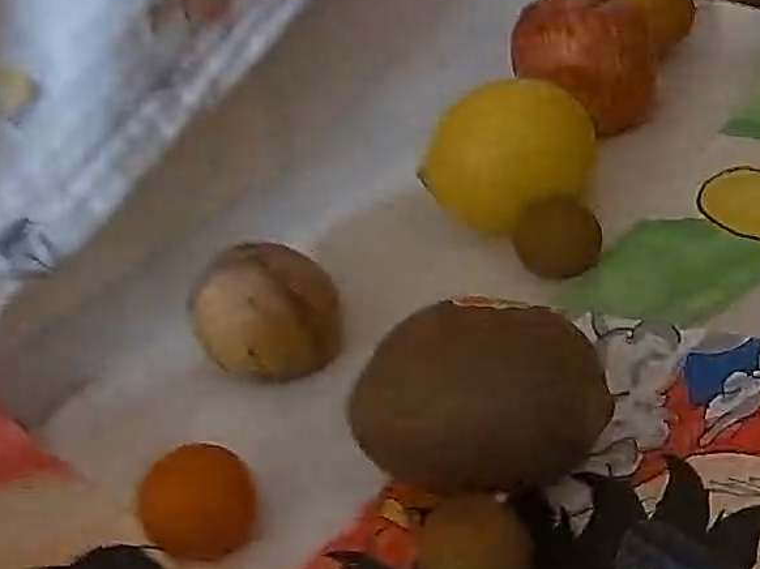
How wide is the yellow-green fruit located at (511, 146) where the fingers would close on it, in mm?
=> 44 mm
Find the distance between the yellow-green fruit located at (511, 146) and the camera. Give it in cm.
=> 32.2 cm
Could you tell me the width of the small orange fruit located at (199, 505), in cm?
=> 3.3 cm
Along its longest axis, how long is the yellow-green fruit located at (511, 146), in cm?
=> 6.2 cm
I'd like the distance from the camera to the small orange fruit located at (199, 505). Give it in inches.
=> 10.0 in
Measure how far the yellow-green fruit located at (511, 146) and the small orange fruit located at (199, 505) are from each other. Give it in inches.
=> 6.3 in
